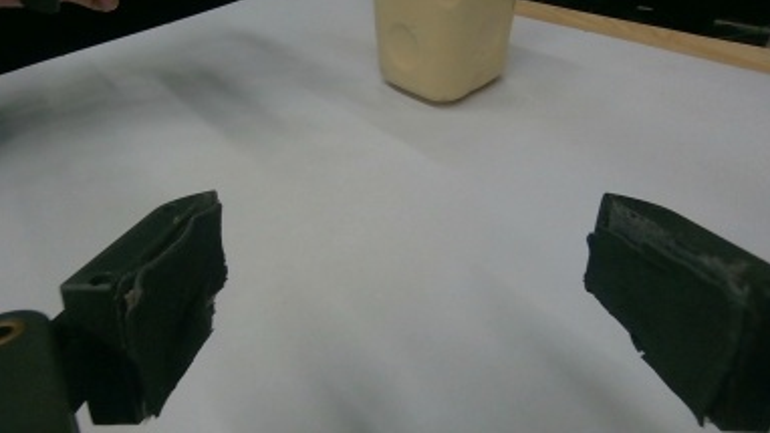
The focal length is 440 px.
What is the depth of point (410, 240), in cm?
22.9
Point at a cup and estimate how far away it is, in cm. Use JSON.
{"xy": [448, 19], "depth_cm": 27.9}
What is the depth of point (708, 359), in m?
0.066
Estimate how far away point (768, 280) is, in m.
0.060
